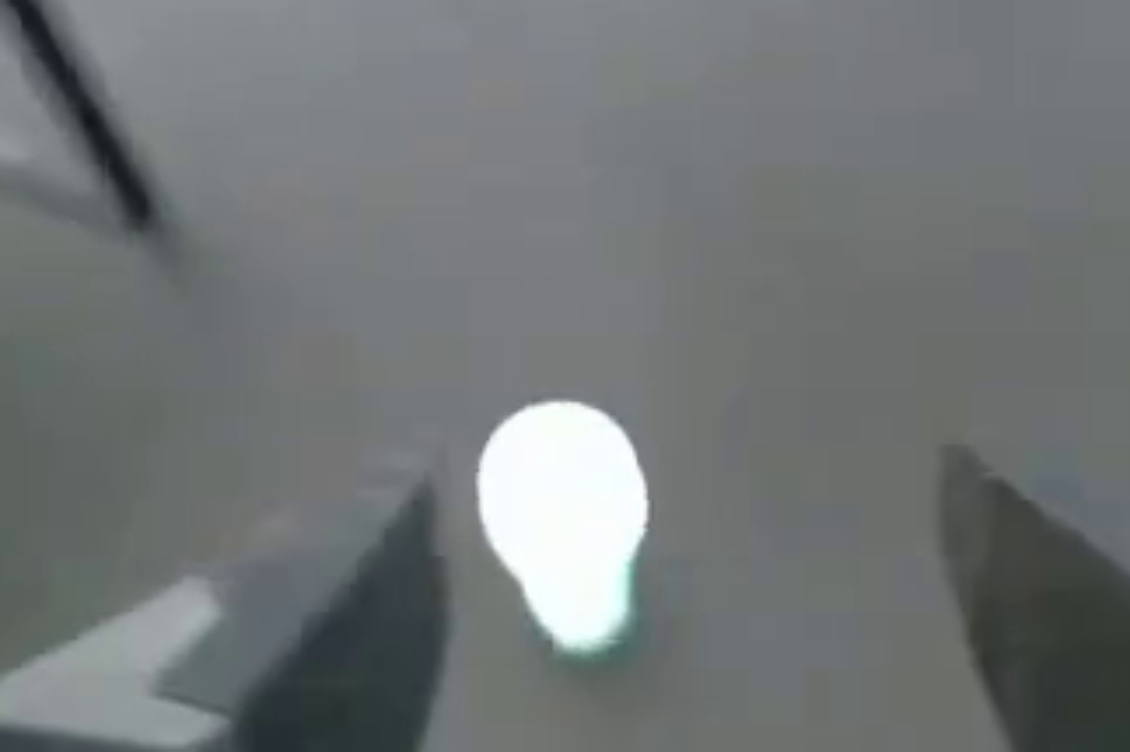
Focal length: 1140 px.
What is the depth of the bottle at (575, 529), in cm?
19.1
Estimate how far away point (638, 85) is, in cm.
32.0
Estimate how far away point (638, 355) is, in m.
0.276
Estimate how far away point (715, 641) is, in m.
0.239
